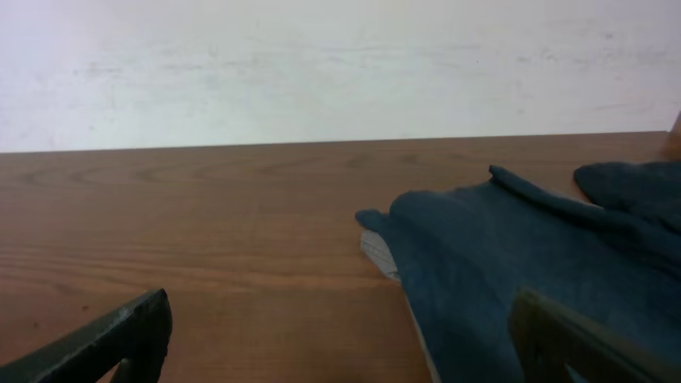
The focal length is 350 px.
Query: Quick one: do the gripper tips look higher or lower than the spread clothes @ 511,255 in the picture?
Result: lower
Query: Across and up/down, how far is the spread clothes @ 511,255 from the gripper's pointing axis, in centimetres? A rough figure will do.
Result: right by 15cm, then down by 11cm
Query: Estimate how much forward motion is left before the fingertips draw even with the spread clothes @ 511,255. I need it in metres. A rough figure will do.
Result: 0.18m
